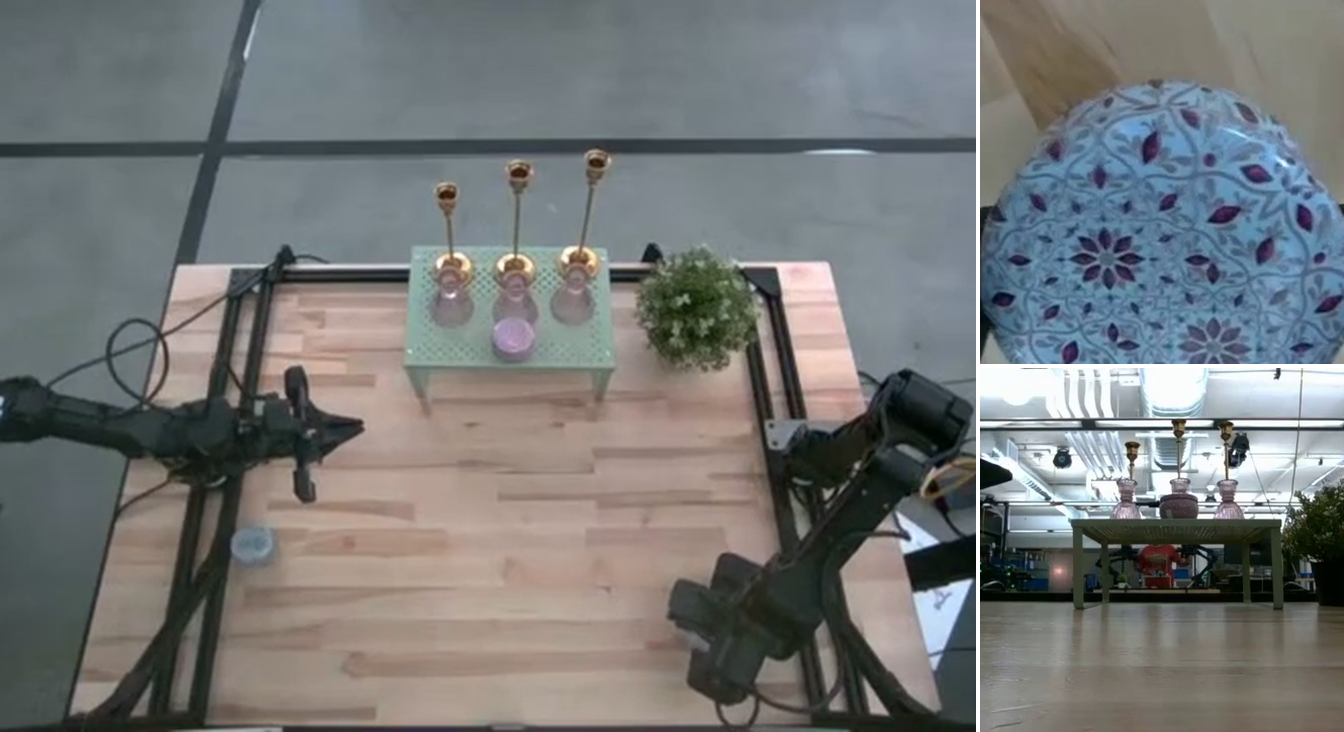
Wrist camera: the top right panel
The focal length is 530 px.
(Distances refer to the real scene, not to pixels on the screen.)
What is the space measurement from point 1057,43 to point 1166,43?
23 mm

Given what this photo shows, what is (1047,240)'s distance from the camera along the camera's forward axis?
3.17 inches

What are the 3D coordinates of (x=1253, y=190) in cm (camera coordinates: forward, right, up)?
(7.8, 1.3, -0.1)

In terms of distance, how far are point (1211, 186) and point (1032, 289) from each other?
0.032 m

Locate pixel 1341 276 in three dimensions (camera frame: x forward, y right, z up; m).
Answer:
(0.084, 0.027, -0.014)

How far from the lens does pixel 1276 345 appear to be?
0.287 ft

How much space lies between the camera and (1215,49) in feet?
0.357

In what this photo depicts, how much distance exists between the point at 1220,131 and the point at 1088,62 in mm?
47

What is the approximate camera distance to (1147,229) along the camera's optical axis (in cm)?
8.0

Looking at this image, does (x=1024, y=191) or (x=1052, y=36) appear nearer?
(x=1024, y=191)

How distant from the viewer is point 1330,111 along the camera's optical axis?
0.373 ft

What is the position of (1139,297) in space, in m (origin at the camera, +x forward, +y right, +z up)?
(0.084, -0.004, -0.018)

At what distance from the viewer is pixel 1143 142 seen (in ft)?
0.245

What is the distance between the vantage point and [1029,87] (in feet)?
0.372

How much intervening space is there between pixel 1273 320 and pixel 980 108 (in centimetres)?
7.5

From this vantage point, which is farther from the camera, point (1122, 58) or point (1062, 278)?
point (1122, 58)

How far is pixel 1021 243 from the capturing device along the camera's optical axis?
0.081 metres

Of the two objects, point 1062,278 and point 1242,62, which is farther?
point 1242,62

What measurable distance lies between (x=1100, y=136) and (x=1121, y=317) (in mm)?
30

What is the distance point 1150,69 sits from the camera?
0.111 m
